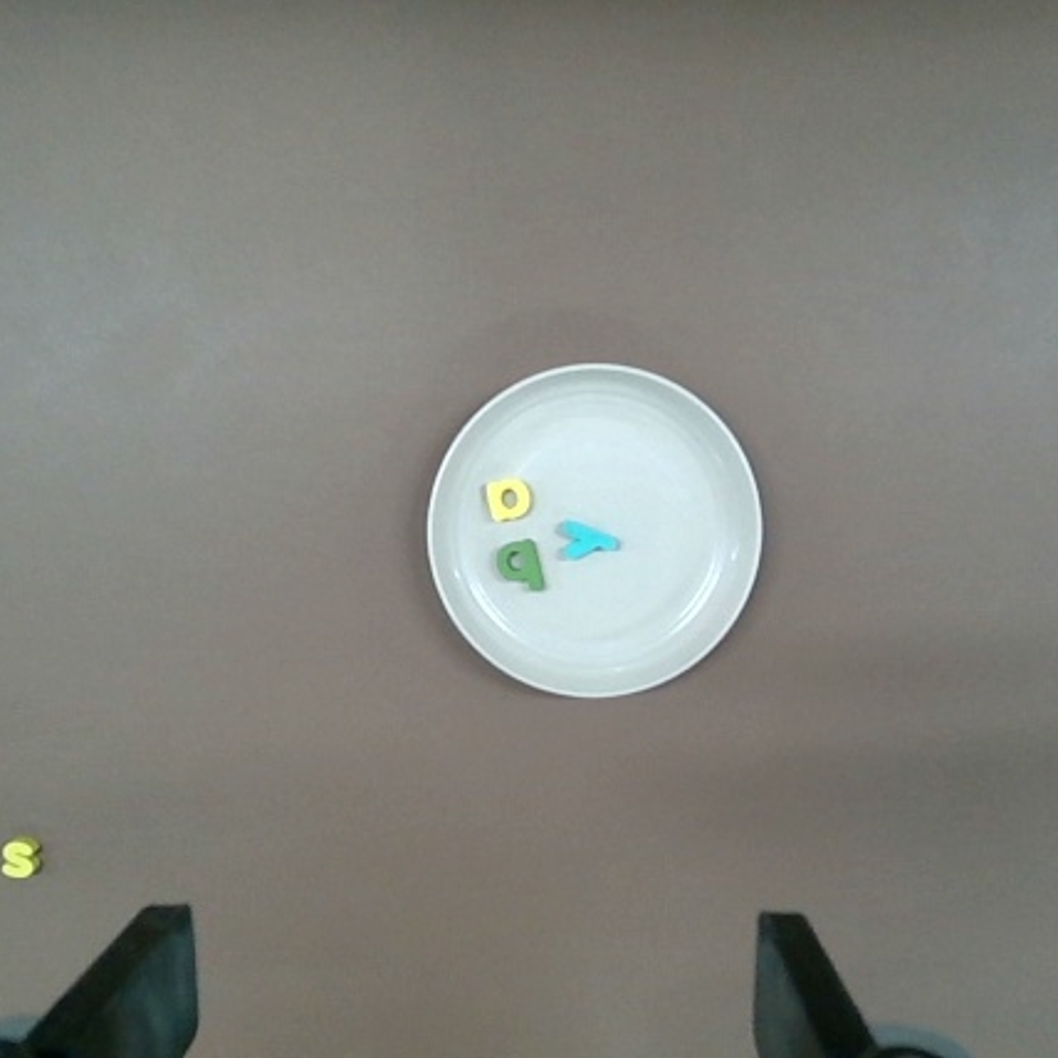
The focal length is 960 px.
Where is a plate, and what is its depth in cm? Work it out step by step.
Position in the image: (594, 520)
Edge pixels: (428, 530), (760, 530)
Span in pixels = 760 - 428 = 332 px
Actual span ≈ 19.7 cm
Depth = focal length × actual span / span in pixels = 960 × 19.7 / 332 = 57.0 cm
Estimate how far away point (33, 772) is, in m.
0.612
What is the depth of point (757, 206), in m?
0.564
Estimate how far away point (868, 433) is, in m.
0.583
